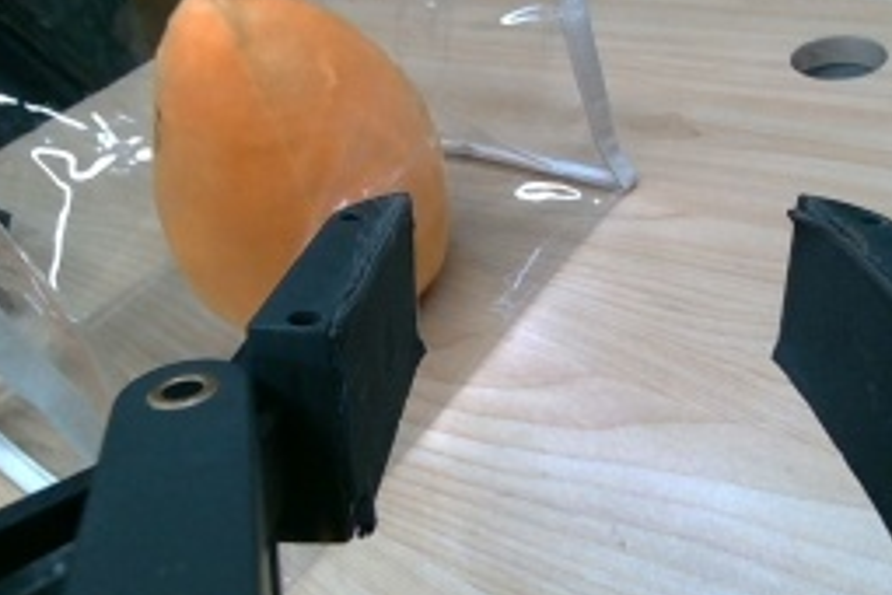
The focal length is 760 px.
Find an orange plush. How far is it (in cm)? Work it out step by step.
Location: (299, 134)
Opposite edges: (155, 157), (442, 157)
Apparent size = 442 − 155 = 287 px
Physical size ≈ 10.3 cm
Depth = focal length × physical size ÷ apparent size = 760 × 10.3 ÷ 287 = 27.3 cm
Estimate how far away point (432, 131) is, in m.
0.312
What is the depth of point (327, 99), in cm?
26.3
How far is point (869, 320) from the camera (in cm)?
8.4
